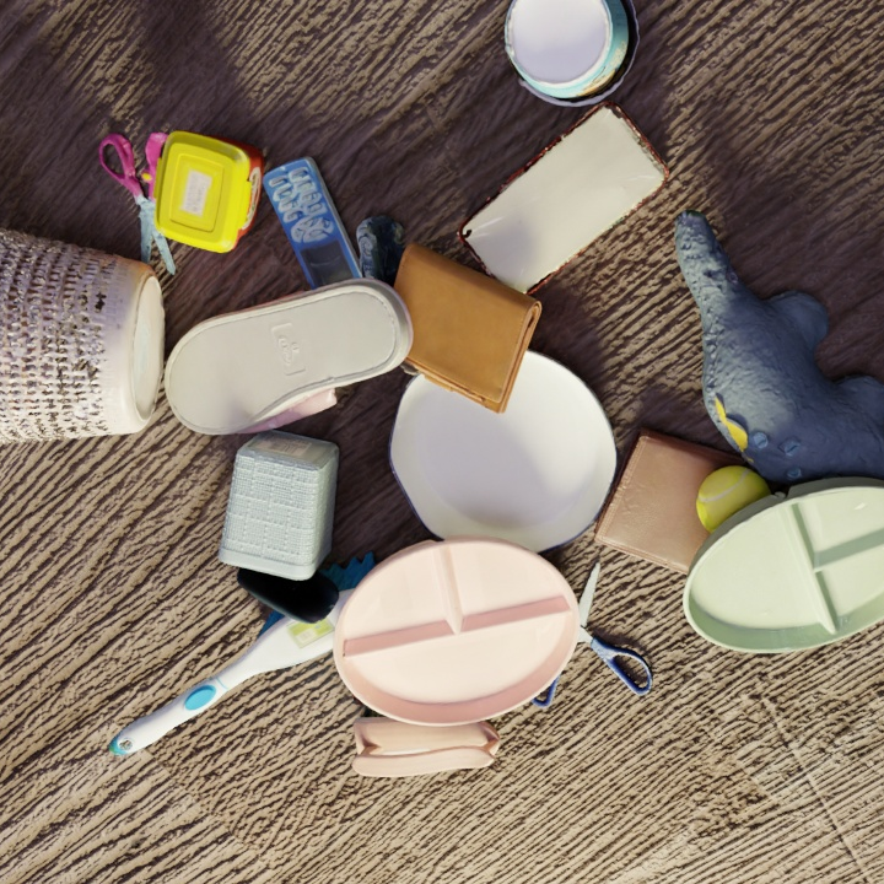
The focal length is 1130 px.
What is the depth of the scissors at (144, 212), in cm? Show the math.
Edges: (159, 132), (168, 274)
True span across the line of sight ~ 12.8 cm
Apparent span = sqrt((168 - 159)**2 + (274 - 132)**2) = 142 px
Distance = focal length * true span / apparent span = 1130 * 12.8 / 142 = 101.9 cm
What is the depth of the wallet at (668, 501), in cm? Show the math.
Edges: (687, 440), (640, 558)
True span across the line of sight ~ 11.5 cm
Apparent span = sqrt((687 - 640)**2 + (558 - 440)**2) = 127 px
Distance = focal length * true span / apparent span = 1130 * 11.5 / 127 = 102.3 cm
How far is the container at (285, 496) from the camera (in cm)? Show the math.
Edges: (293, 434), (267, 574)
True span across the line of sight ~ 13.3 cm
Apparent span = sqrt((293 - 267)**2 + (574 - 434)**2) = 142 px
Distance = focal length * true span / apparent span = 1130 * 13.3 / 142 = 105.8 cm
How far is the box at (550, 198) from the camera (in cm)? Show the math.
Edges: (482, 265), (643, 135)
True span across the line of sight ~ 17.1 cm
Apparent span = sqrt((643 - 482)**2 + (265 - 135)**2) = 207 px
Distance = focal length * true span / apparent span = 1130 * 17.1 / 207 = 93.3 cm
